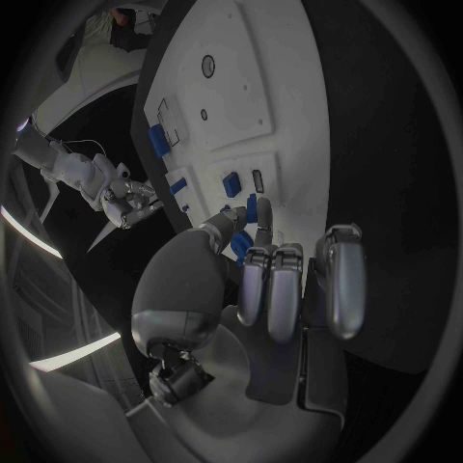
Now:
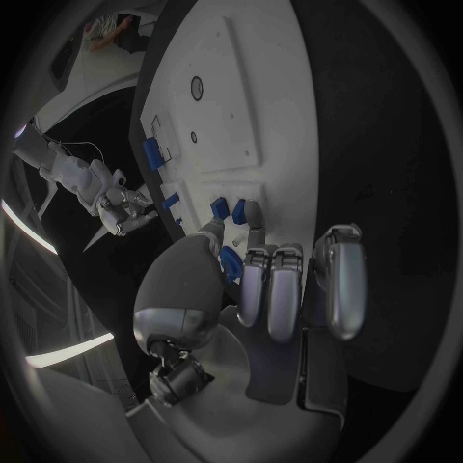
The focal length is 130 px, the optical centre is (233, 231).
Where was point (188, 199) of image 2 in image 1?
[196, 182]
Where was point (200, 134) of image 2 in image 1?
[210, 111]
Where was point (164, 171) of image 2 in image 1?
[169, 158]
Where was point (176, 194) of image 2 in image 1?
[182, 179]
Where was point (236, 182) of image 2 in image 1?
[249, 154]
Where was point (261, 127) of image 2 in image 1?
[274, 97]
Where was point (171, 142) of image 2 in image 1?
[178, 124]
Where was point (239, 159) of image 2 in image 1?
[252, 129]
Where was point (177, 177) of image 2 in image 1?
[184, 161]
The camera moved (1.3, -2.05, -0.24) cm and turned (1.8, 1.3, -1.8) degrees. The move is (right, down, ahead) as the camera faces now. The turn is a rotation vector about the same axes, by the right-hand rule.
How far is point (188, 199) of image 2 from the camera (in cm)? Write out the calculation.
Same point in image 1: (196, 182)
Lens distortion: too large to triangulate
Estimated depth: about 24.9 cm
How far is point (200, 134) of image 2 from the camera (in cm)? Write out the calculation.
Same point in image 1: (210, 111)
Lens distortion: too large to triangulate
Estimated depth: about 13.2 cm
